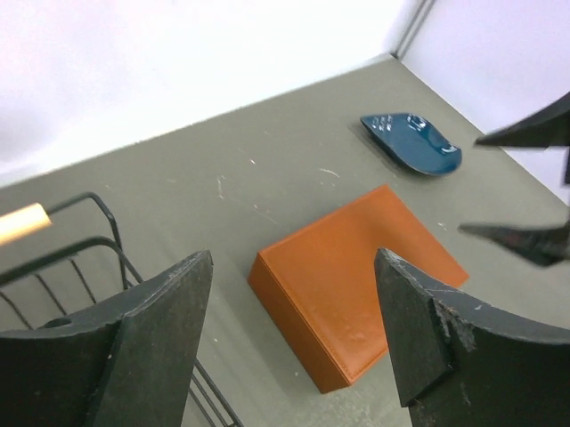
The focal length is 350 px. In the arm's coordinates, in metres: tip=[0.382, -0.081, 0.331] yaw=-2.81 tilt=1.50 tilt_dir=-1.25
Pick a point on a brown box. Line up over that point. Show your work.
Brown box: pixel (313, 280)
Spot straight below the gripper: (234, 387)
Gap right in the image ≈ 0.072 m
Gap up in the image ≈ 0.100 m
Image right, in the arm's axes = (cos(yaw), sin(yaw)) = (cos(-2.81), sin(-2.81)) = (-0.946, -0.326)
Image up, in the arm's axes = (-sin(yaw), cos(yaw)) = (0.326, -0.946)
Move = gap right * image right + gap up * image up = 0.072 * (-0.946, -0.326) + 0.100 * (0.326, -0.946) = (-0.036, -0.118) m
New position = tip + move = (0.382, -0.081) + (-0.036, -0.118) = (0.346, -0.199) m
Distance to move = sqrt((-0.036)^2 + (-0.118)^2) = 0.123 m
Lined up already (within 0.02 m)? 0.123 >= 0.02, so no
